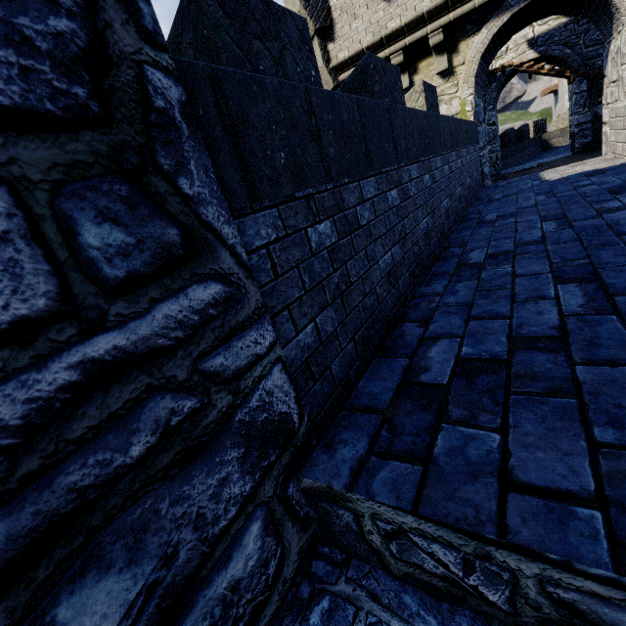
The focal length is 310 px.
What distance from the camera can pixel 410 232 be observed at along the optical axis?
10.3ft

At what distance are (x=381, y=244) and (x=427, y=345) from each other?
0.89 m

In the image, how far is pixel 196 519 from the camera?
1003 millimetres

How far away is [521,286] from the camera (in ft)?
8.23

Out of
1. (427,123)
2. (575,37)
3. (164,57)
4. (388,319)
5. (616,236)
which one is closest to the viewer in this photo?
(164,57)

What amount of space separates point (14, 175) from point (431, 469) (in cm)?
157

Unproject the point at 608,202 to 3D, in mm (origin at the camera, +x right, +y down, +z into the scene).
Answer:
(3685, -1371, 3898)

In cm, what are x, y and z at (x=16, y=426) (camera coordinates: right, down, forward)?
(-64, 24, 67)

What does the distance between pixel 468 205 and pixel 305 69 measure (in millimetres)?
4722

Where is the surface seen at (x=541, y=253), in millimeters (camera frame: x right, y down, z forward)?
(2186, -566, 2996)

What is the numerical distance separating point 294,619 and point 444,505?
0.84 m

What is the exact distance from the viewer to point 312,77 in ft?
9.72

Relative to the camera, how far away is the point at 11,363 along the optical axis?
26.4 inches

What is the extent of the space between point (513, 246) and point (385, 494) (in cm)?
328

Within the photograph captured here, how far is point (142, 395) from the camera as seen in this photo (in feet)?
2.91

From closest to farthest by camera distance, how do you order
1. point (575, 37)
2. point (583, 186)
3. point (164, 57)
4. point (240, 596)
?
point (164, 57)
point (240, 596)
point (583, 186)
point (575, 37)

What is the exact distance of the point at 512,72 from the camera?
1352cm

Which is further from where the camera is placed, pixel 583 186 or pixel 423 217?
pixel 583 186

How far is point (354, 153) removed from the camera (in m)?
2.18

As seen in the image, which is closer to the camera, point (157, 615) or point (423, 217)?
point (157, 615)

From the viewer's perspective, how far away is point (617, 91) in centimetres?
716

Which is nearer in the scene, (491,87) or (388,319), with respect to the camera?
(388,319)

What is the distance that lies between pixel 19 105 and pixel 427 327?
2.29m
